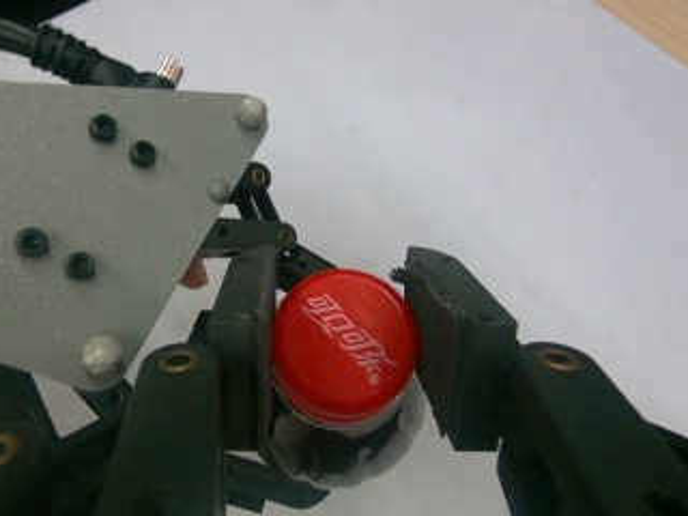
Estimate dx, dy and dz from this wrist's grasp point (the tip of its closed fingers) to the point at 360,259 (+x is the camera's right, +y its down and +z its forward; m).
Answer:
(0.011, -0.006, 0.186)

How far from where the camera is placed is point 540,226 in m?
0.310

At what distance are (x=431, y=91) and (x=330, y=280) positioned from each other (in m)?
0.284

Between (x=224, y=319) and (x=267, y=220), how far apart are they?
0.080 meters

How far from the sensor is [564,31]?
0.377 m

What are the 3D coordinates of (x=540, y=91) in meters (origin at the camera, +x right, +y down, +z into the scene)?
(0.142, -0.121, 0.353)

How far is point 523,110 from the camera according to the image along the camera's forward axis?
346 millimetres

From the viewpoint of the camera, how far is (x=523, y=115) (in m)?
0.344

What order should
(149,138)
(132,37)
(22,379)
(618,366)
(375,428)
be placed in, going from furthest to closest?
(132,37)
(618,366)
(375,428)
(22,379)
(149,138)

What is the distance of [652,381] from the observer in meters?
0.275

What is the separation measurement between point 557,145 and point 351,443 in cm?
28.3

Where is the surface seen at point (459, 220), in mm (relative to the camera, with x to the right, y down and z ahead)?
(74, -24, 311)

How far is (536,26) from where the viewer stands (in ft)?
1.240

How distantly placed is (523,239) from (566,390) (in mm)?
241

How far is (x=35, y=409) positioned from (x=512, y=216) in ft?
0.945

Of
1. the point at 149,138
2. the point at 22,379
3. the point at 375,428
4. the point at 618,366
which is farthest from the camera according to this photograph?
the point at 618,366

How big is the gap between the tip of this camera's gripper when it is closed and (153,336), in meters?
0.204

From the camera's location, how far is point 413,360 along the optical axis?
10.8 cm

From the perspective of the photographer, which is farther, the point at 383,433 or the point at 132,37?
the point at 132,37

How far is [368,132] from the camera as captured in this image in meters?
0.336

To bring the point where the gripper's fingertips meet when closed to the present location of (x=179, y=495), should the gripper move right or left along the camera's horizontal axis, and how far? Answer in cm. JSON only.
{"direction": "left", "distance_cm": 1.8}

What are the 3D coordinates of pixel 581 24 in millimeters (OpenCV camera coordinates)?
(184, -181, 380)

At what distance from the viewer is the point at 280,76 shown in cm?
35.3

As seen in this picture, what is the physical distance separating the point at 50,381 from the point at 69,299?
258 mm

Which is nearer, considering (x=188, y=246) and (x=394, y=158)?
(x=188, y=246)

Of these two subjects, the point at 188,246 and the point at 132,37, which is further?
the point at 132,37

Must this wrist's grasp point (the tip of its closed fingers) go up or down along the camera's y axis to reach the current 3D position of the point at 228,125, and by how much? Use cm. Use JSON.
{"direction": "up", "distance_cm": 2.7}
